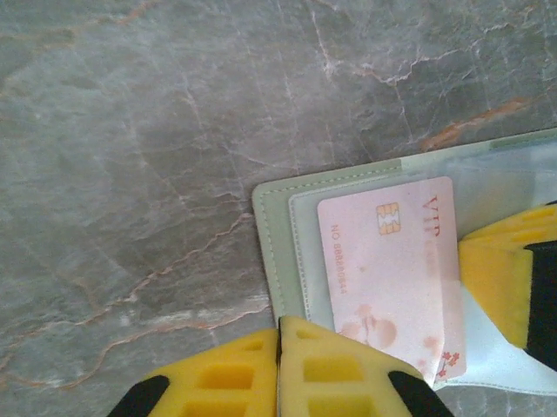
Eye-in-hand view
please estimate depth for the pale pink card located at (392, 261)
Answer:
13.5 cm
What's the distance to the point at (226, 281) from the camera position?
Answer:
12.8 cm
Tell me how far into the scene the point at (41, 303) sits, measured from the camera.
Answer:
11.4 cm
I'd like the distance from the camera to the point at (251, 326).
Answer:
13.3 cm
Which is farther out, the point at (318, 47) or the point at (552, 112)?
Answer:
The point at (552, 112)
